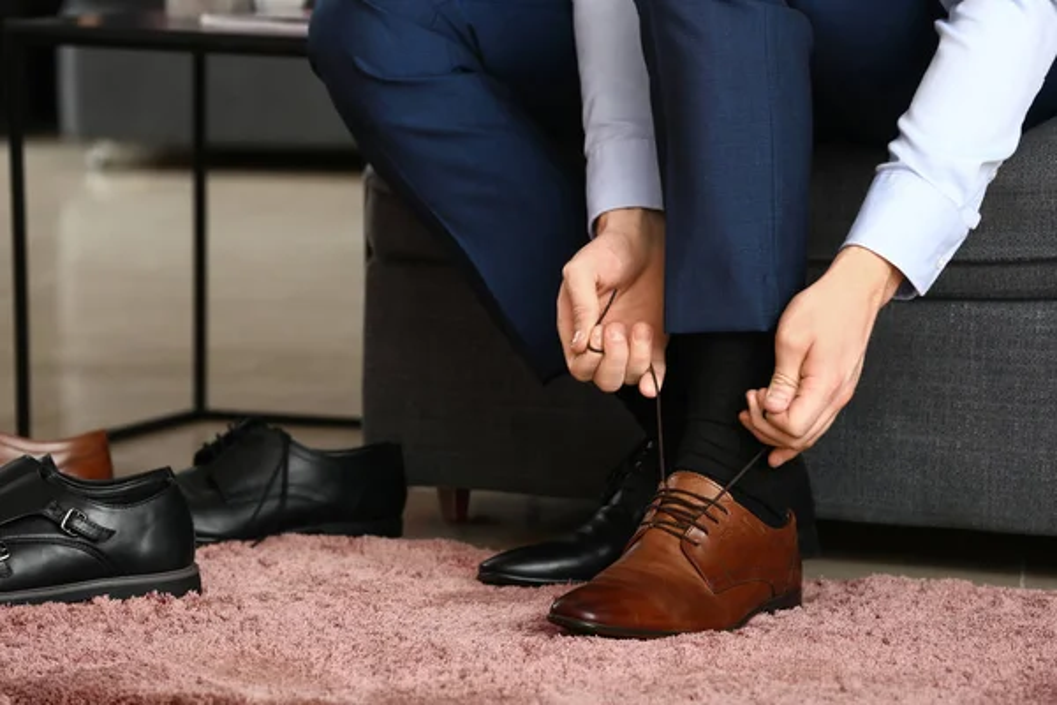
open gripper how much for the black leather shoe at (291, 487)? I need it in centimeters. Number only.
10
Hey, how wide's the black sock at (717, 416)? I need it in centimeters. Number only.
9
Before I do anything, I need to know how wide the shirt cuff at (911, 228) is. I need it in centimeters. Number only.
10
